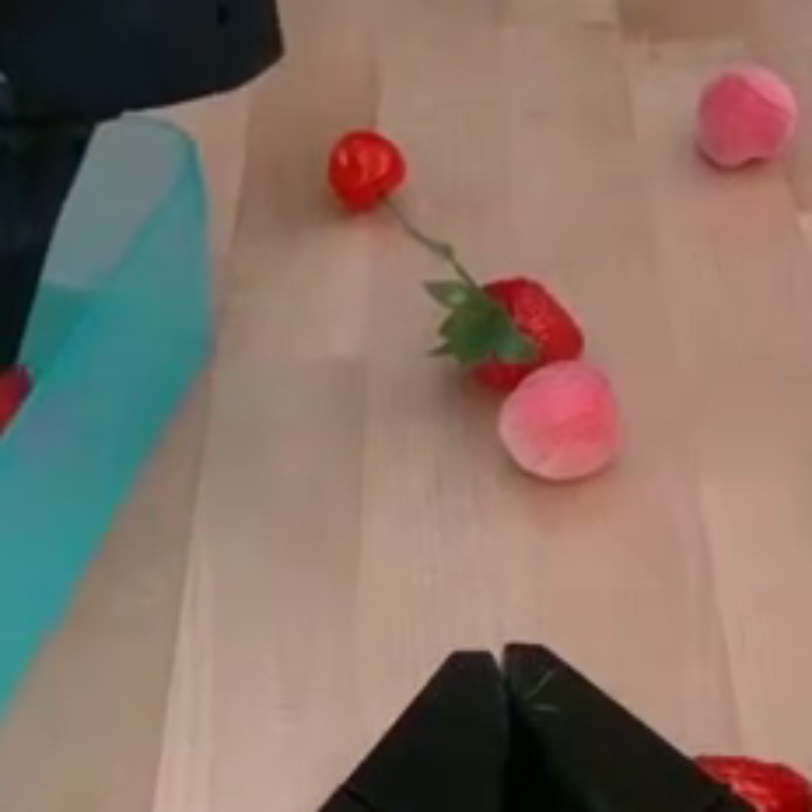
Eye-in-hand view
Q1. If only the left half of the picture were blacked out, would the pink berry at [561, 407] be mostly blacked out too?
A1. No

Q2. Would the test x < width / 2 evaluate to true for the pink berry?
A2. No

